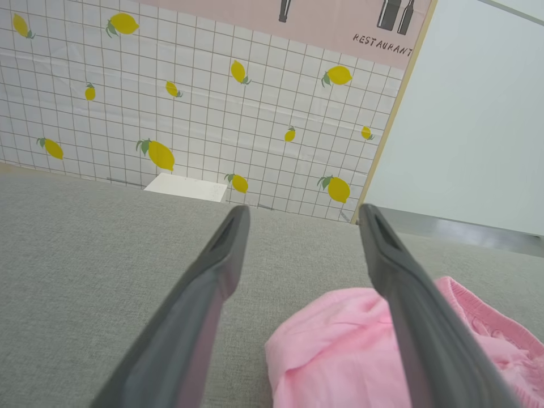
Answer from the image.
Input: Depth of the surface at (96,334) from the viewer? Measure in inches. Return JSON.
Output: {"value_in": 8.4}
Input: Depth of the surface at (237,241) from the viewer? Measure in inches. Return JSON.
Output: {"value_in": 3.6}
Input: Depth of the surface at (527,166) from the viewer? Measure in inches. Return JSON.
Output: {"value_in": 39.7}
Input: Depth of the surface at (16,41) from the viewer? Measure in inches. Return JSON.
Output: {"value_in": 28.7}
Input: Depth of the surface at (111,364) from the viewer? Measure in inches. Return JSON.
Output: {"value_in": 7.8}
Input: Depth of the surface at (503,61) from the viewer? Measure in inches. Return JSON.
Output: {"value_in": 32.5}
